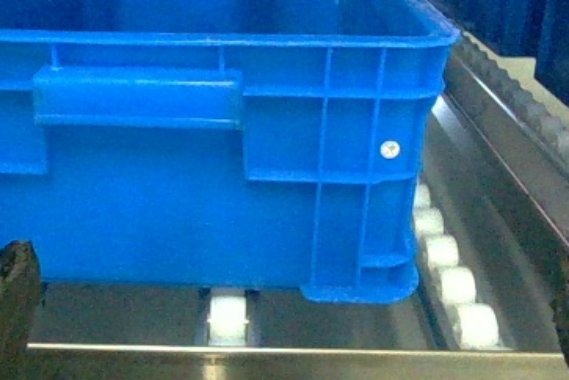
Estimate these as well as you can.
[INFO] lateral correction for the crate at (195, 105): Left
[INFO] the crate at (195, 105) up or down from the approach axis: Down
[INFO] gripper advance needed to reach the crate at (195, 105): 19.4 cm
